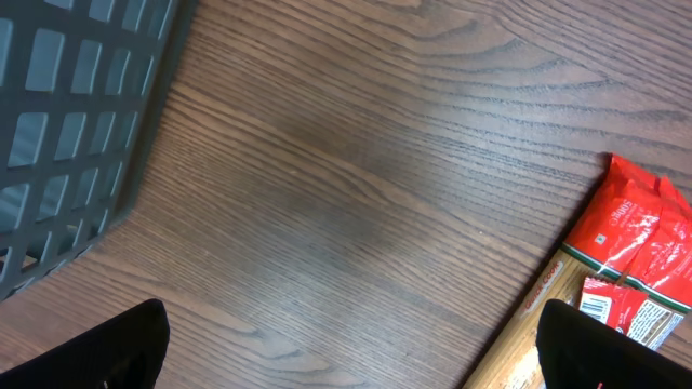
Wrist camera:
Prompt: How far is the fingertip position from the grey basket at 88,76 in millimeters? Tell me briefly.
Response: roughly 175 mm

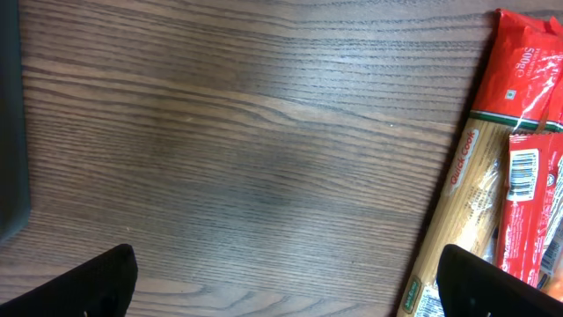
Prompt: How far is the fingertip position from the barcode at 522,176 in millimeters? Tell me briefly.
Response: roughly 171 mm

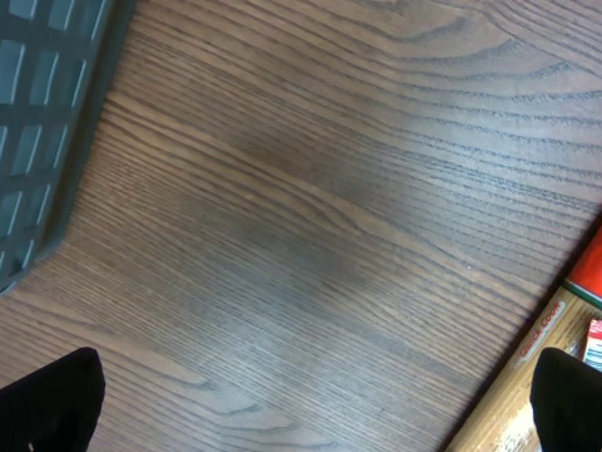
Prompt: How far is the fingertip position from the grey basket at 13,58 in millimeters? Tell me briefly.
Response: roughly 175 mm

